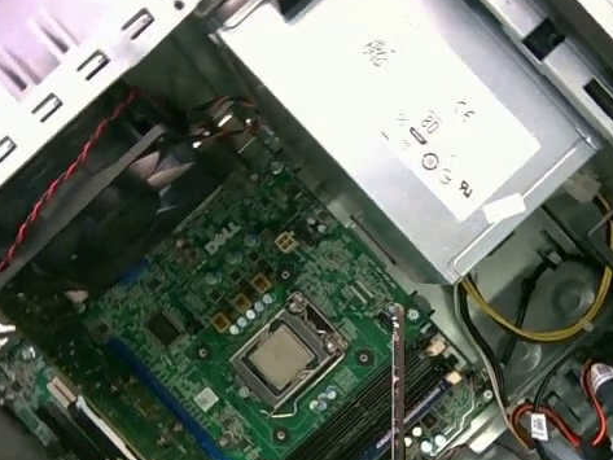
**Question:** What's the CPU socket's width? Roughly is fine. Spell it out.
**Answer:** seven centimetres

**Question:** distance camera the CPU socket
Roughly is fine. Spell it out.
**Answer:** thirty-three centimetres

